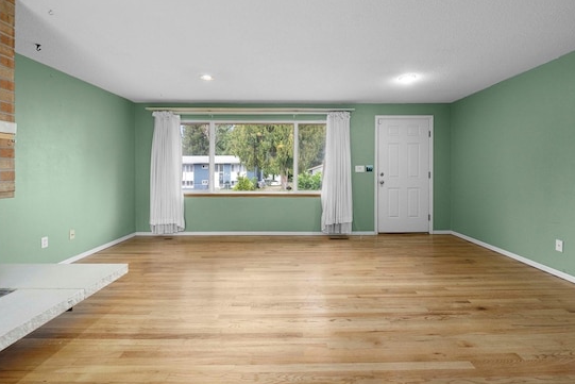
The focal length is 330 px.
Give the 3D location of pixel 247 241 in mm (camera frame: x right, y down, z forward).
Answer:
(-654, 813, 5400)

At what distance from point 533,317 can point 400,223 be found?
3.47m

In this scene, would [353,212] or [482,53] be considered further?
[353,212]

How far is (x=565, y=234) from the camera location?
337 cm

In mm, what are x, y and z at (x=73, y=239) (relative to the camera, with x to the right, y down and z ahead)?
(-2680, 600, 4227)

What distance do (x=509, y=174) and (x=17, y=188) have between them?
18.7ft

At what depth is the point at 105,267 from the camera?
283cm

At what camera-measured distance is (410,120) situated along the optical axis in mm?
5846

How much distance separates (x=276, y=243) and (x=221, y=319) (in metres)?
2.81

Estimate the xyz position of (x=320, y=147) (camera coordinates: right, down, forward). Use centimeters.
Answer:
(60, -80, 591)

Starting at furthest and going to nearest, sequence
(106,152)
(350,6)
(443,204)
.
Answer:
(443,204)
(106,152)
(350,6)

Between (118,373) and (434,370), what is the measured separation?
1.76 m

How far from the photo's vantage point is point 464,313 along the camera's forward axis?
2573mm

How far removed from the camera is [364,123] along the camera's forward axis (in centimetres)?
582

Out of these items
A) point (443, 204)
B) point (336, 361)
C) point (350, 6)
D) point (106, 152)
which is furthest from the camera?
point (443, 204)

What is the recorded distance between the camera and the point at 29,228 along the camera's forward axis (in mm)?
3518

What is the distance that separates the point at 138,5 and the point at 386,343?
2901mm

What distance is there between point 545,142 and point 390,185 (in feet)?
8.27

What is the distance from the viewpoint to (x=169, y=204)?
5.72 metres

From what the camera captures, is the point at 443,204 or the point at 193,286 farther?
the point at 443,204

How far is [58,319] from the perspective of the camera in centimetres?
254

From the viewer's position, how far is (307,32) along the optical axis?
281 centimetres
